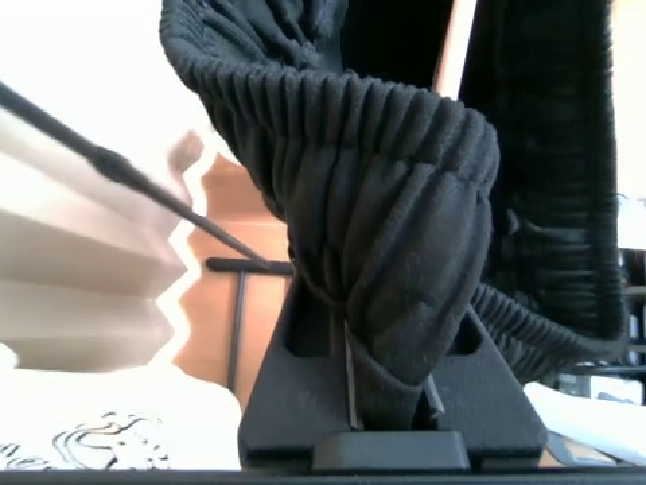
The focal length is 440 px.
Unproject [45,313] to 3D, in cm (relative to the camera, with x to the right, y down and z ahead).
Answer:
(-52.8, 13.4, 83.9)

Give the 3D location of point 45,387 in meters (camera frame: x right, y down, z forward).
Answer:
(-0.400, 0.208, 0.635)

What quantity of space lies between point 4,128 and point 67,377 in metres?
0.419

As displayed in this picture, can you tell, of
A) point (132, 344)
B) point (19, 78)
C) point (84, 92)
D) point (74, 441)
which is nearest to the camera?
point (74, 441)

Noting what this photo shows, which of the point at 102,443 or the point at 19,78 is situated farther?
the point at 19,78

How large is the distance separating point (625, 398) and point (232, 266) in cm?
107.2

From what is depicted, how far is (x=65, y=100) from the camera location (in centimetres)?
84.8

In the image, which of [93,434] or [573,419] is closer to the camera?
[93,434]

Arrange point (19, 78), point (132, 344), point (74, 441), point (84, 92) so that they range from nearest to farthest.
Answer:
point (74, 441) < point (19, 78) < point (84, 92) < point (132, 344)

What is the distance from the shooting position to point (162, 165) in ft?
3.979

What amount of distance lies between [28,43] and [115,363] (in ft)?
2.261

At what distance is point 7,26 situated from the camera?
71.4 centimetres

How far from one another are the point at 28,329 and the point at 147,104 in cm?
61.7

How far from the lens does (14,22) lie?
2.381ft

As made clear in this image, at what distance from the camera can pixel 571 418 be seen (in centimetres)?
91.4

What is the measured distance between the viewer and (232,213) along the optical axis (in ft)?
4.676

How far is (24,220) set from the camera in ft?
2.536

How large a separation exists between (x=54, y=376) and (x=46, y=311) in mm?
211

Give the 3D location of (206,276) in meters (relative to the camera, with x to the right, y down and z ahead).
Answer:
(-0.370, 0.107, 1.405)

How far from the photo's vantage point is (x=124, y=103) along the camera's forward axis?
1.030 meters

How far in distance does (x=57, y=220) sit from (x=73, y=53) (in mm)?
327

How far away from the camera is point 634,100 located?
128.7 cm

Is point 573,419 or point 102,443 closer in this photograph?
point 102,443
